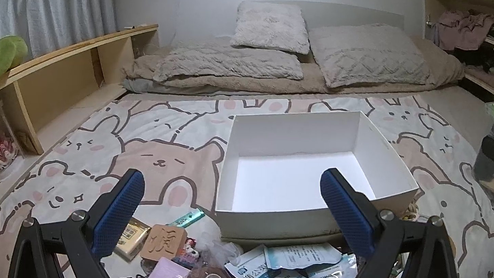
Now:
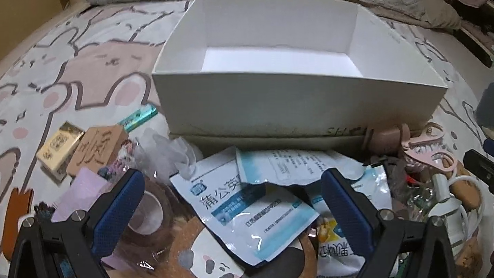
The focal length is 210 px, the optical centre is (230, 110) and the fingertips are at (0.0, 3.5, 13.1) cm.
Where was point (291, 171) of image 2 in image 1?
[296, 260]
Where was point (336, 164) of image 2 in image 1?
[326, 254]
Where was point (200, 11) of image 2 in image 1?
[234, 134]
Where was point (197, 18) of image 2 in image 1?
[233, 141]
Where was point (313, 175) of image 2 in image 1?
[309, 262]
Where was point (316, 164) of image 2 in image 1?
[312, 255]
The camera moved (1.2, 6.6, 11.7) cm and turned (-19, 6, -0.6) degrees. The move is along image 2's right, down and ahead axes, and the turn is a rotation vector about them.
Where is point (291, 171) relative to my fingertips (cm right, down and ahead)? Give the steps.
Same point in image 1: (296, 260)
Lens distortion: too large to triangulate
Estimated depth: about 14.5 cm
Right of the camera: about 4.5 cm
Down from the camera: about 4.5 cm
Offset = (right, down, depth) - fingertips = (4.5, 4.5, 14.5) - (0.0, 3.5, 13.1) = (4.5, 1.0, 1.4) cm
Between the fingers? maybe
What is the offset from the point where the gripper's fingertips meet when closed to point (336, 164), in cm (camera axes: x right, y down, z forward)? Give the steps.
Same point in image 1: (326, 254)
Lens distortion: too large to triangulate
Estimated depth: about 14.8 cm
Right of the camera: about 8.5 cm
Down from the camera: about 4.3 cm
Offset = (right, down, depth) - fingertips = (8.5, 4.3, 14.8) - (0.0, 3.5, 13.1) = (8.5, 0.8, 1.7) cm
Between the fingers? no
